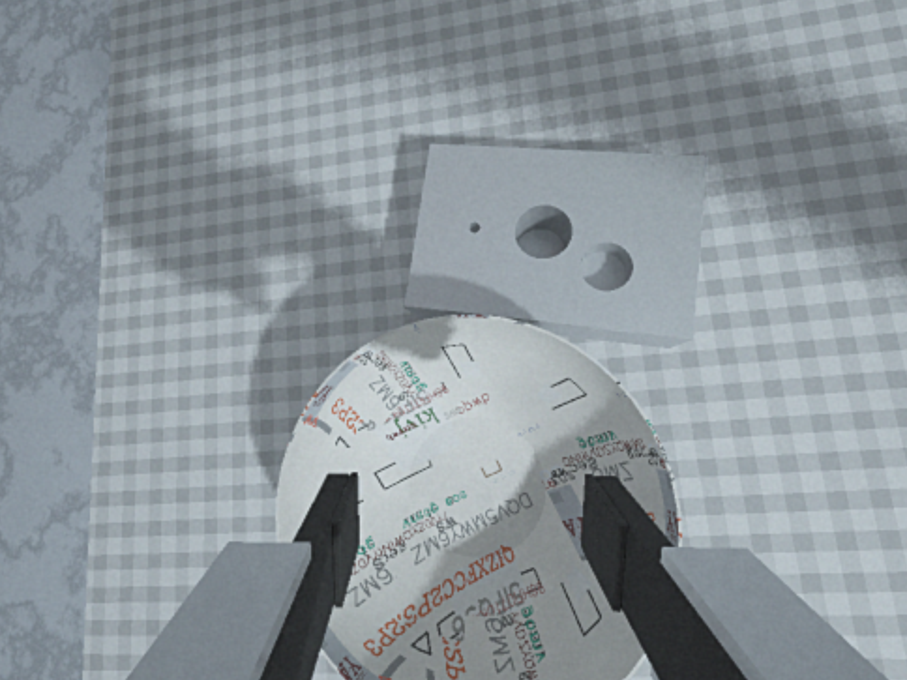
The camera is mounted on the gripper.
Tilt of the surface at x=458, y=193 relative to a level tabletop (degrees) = 0
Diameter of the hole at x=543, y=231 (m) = 0.030
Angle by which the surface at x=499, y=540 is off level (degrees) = 0
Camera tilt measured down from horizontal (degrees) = 79
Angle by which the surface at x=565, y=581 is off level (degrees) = 48
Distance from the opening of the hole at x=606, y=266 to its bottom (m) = 0.015
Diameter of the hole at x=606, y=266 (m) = 0.026
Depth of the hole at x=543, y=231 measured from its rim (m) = 0.035
